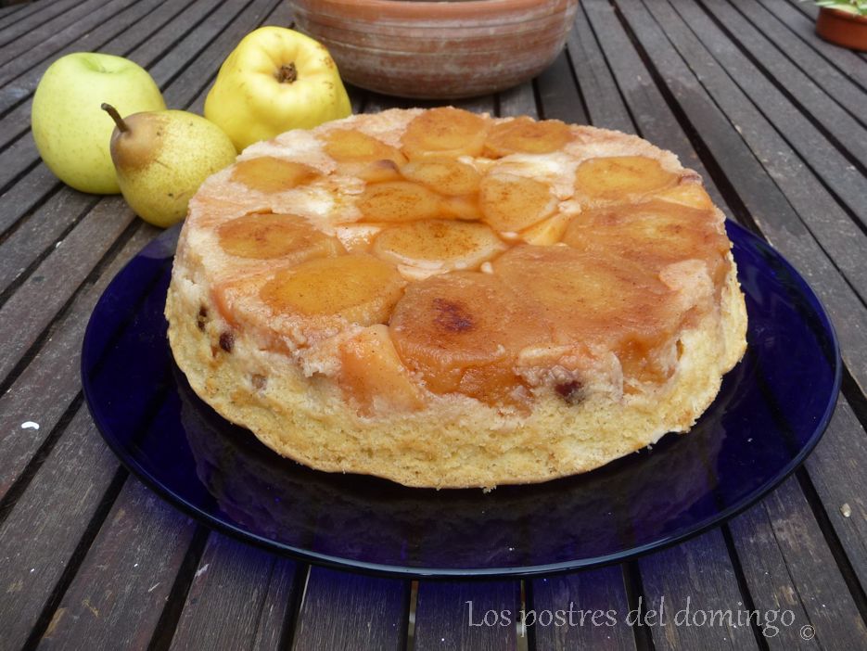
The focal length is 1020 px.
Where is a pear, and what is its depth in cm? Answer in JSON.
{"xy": [165, 159], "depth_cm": 55.6}
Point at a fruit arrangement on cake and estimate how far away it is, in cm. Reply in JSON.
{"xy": [453, 298], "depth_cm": 40.4}
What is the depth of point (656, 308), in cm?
40.3
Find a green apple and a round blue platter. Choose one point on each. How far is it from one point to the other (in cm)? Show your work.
Green apple: at (84, 117), depth ~ 59.9 cm
Round blue platter: at (465, 517), depth ~ 38.4 cm
Difference across the image ~ 29.2 cm
Depth difference = 59.9 - 38.4 = 21.5 cm
Total distance = sqrt(difference across the image**2 + depth difference**2) = sqrt(29.2**2 + 21.5**2) = 36.3 cm
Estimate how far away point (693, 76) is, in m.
0.82
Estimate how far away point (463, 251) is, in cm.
43.9
